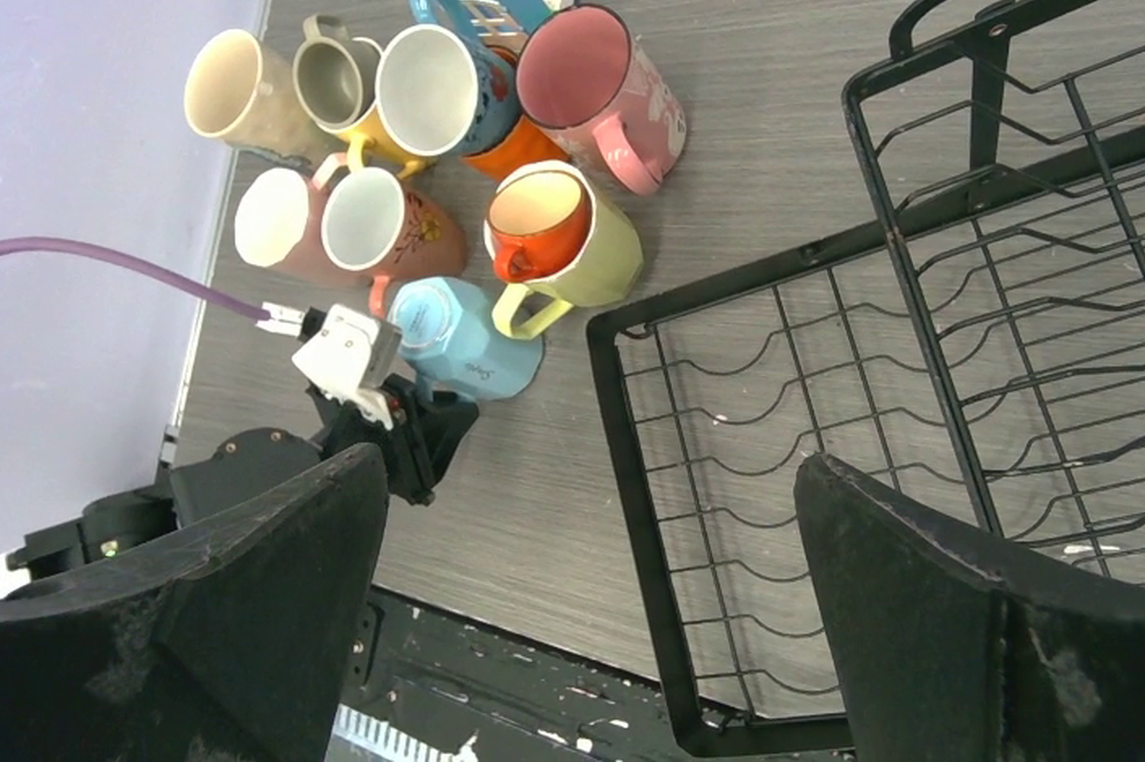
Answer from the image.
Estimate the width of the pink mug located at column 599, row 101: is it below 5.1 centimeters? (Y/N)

N

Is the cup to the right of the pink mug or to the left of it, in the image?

left

